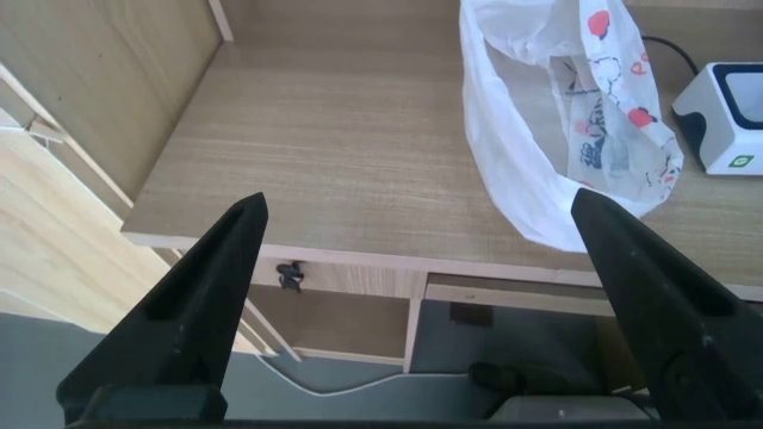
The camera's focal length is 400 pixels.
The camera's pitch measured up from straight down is 34°.
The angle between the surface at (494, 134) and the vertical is 2°.
